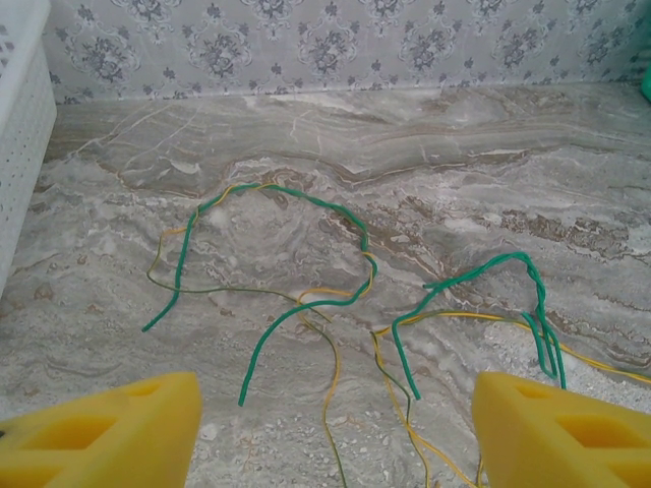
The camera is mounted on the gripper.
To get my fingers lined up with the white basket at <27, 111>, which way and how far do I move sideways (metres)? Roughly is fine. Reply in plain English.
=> I need to move sideways to line up with the white basket at <27, 111>, and the move is 0.24 metres left.
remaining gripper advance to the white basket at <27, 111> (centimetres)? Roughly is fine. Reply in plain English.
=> Depth-wise, along the approach, the white basket at <27, 111> lies in front of the fingers by 26 centimetres.
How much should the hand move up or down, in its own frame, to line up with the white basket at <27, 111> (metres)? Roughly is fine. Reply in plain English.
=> For the arm to point straight at the white basket at <27, 111>, its up/down shift in the gripper frame is 0.03 metres up.
